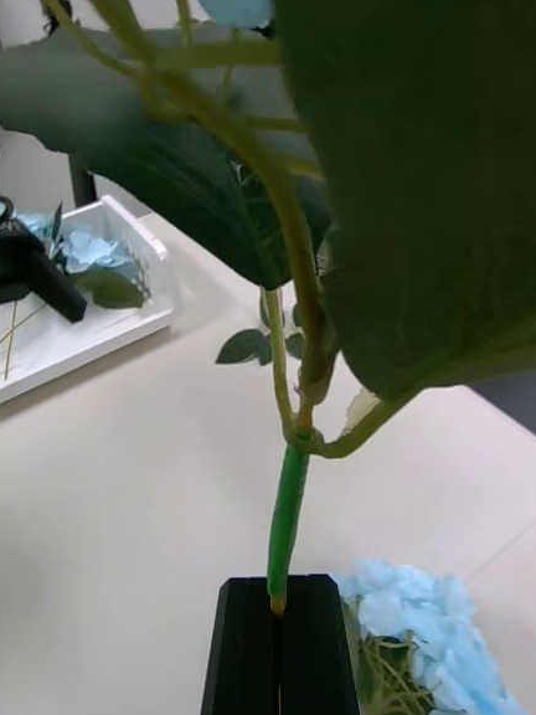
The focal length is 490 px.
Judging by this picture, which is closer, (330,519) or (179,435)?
(330,519)

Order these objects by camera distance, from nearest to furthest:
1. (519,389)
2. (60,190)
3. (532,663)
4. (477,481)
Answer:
(532,663) → (477,481) → (519,389) → (60,190)

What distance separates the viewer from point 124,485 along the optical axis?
53.2 centimetres

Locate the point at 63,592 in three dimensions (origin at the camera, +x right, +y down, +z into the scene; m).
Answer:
(-0.190, 0.219, 0.454)

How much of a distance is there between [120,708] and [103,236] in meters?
0.677

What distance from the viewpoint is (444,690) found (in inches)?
12.20

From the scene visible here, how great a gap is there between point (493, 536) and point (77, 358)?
0.527 meters

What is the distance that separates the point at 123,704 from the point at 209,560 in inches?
4.97

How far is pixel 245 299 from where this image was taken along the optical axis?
0.757m

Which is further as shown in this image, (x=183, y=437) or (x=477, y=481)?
(x=183, y=437)

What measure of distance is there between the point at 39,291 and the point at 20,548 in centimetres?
28.0

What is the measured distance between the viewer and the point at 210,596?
1.436 ft

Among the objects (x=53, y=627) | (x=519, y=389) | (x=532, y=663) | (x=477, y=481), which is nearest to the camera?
(x=532, y=663)

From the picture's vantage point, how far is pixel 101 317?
0.759 meters

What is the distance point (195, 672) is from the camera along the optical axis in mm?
395

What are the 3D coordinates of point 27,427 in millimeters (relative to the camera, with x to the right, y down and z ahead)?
(-301, 88, 611)

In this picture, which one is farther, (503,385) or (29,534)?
(503,385)

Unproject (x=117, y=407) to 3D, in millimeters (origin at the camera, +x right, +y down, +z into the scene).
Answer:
(-191, 64, 619)

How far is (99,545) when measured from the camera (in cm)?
48.4

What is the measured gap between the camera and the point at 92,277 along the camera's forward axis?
28.54 inches

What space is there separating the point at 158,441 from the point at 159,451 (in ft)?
0.049

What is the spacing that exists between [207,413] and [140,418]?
0.274 feet

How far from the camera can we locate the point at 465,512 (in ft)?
1.534
